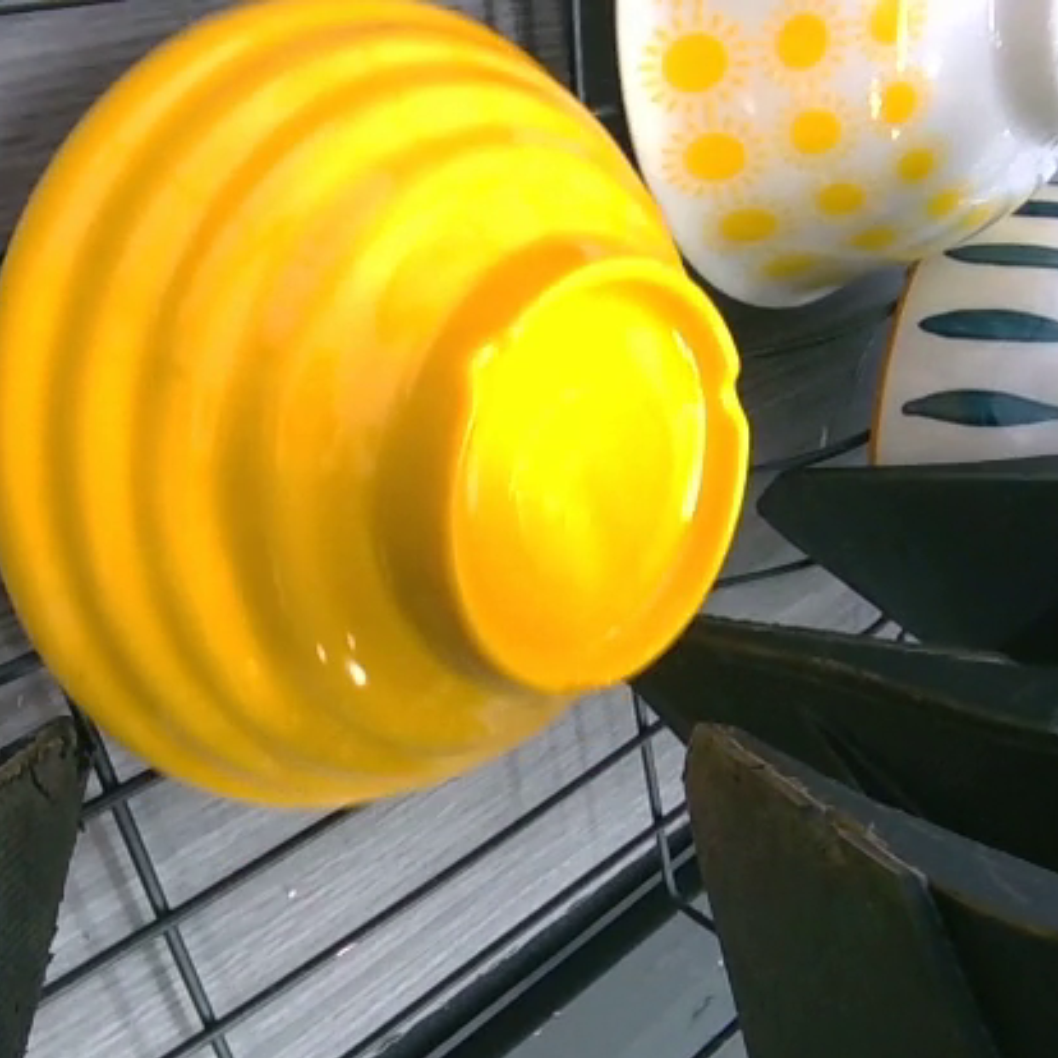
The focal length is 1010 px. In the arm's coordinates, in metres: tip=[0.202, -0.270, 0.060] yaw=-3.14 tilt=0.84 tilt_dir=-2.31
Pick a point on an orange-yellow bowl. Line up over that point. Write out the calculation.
Orange-yellow bowl: at (338, 410)
Where the gripper would land: (396, 741)
Offset right in the picture ≈ -0.019 m
Offset up in the picture ≈ 0.051 m
Picture right, in the arm's axes = (cos(yaw), sin(yaw)) = (cos(-3.14), sin(-3.14)) = (-1.000, -0.002)
Picture up, in the arm's axes = (-sin(yaw), cos(yaw)) = (0.002, -1.000)
Move = offset right × picture right + offset up × picture up = -0.019 × (-1.000, -0.002) + 0.051 × (0.002, -1.000) = (0.019, -0.051) m
New position = tip + move = (0.202, -0.270) + (0.019, -0.051) = (0.221, -0.321) m
Length of the move = √(0.019² + (-0.051)²) = 0.054 m
Lined up to begin with (within 0.02 m)? 0.054 ≥ 0.02, so no
